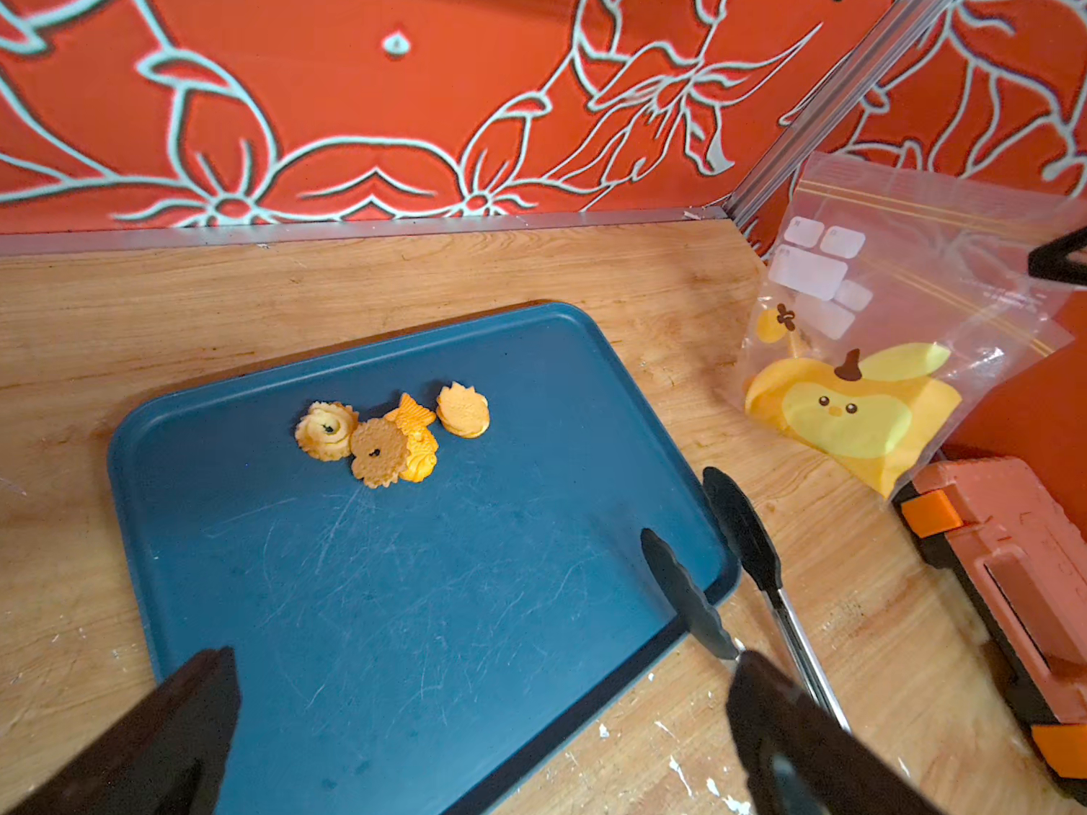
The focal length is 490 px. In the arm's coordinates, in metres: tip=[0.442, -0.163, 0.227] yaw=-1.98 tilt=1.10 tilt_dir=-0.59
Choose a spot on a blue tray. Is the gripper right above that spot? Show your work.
Blue tray: at (421, 618)
Spot straight below the gripper: (354, 725)
Offset right in the image: about 0.031 m
Offset up in the image: about 0.051 m
Image right, in the arm's axes = (cos(yaw), sin(yaw)) = (cos(-1.98), sin(-1.98)) = (-0.398, -0.917)
Image up, in the arm's axes = (-sin(yaw), cos(yaw)) = (0.917, -0.398)
Move = offset right * image right + offset up * image up = 0.031 * (-0.398, -0.917) + 0.051 * (0.917, -0.398) = (0.034, -0.049) m
Target = tip + move = (0.442, -0.163) + (0.034, -0.049) = (0.476, -0.212) m
Length of the move = sqrt(0.034^2 + (-0.049)^2) = 0.060 m
Lined up (within 0.02 m)? 0.060 >= 0.02, so no
